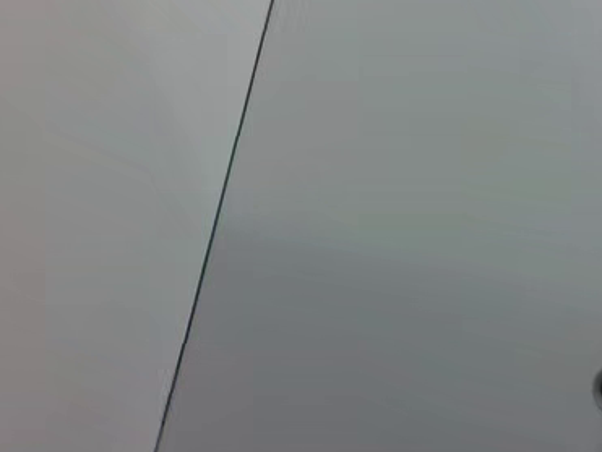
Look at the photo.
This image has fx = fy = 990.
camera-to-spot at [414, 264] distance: 93.3 cm
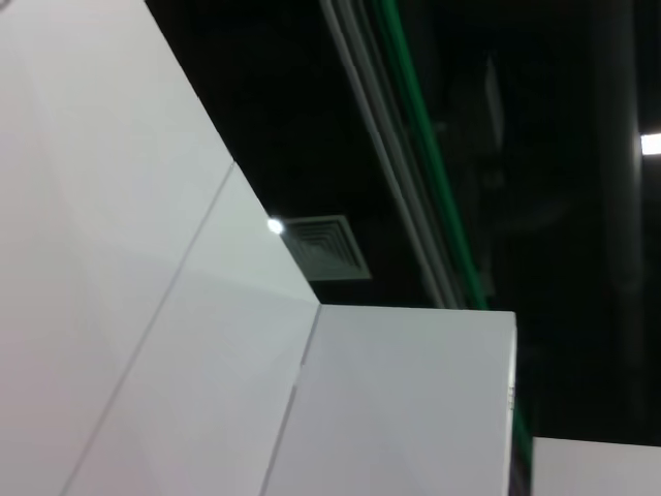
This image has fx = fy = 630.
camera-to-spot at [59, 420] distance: 71.4 cm
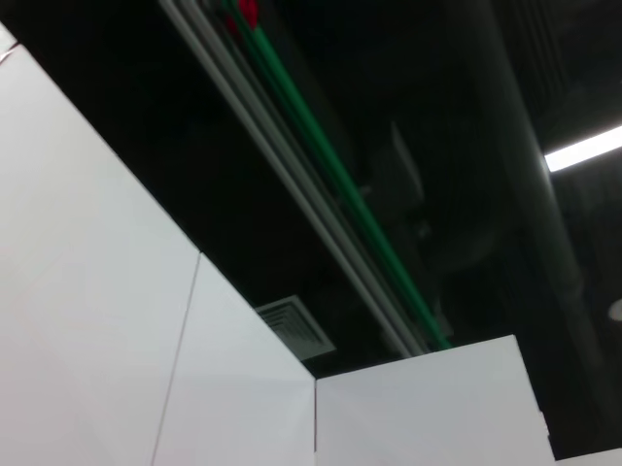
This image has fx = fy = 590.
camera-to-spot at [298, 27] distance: 247.1 cm
